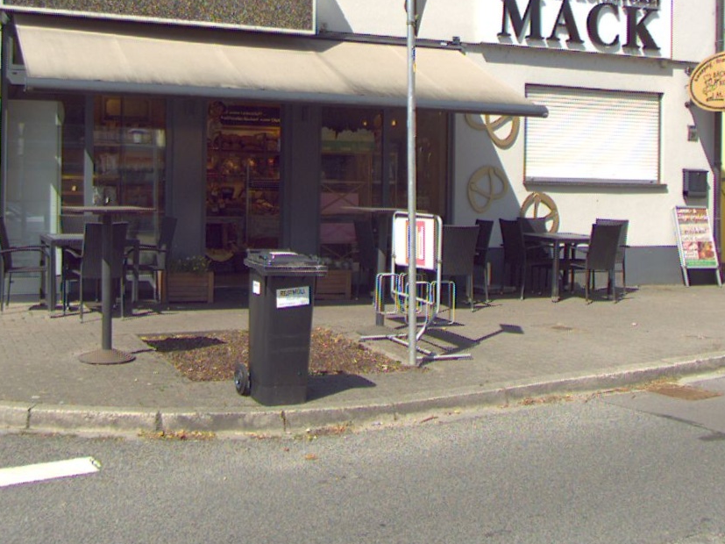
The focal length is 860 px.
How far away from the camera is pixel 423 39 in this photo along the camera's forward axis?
437 inches

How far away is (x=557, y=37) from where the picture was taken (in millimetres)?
12062

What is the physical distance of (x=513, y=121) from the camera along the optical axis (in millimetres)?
12004

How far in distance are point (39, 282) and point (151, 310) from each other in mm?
1506

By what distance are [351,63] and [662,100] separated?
223 inches

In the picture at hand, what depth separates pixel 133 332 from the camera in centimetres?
759

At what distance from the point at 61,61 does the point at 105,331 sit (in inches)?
98.1

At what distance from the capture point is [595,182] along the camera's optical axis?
41.7 ft

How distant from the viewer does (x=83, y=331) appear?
7.31 meters

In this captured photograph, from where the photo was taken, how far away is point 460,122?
38.0 feet

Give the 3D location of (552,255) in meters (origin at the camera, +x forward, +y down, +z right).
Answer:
(11.12, -0.22, 2.30)

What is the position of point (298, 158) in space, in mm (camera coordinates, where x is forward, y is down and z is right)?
(10529, -1334, -804)

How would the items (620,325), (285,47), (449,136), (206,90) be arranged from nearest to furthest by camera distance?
(206,90)
(620,325)
(285,47)
(449,136)

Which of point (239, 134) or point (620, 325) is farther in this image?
point (239, 134)

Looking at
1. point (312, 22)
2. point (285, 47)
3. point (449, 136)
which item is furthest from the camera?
point (449, 136)

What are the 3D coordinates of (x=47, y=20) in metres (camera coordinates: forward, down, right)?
(8.58, -2.54, -3.32)

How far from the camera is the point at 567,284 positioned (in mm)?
12054

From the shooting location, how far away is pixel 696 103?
13298mm

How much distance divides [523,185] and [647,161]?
2.26 m

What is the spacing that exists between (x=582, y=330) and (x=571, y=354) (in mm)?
1184

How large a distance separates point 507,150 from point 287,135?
3209mm

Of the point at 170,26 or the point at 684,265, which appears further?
the point at 684,265

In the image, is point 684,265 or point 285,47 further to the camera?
point 684,265
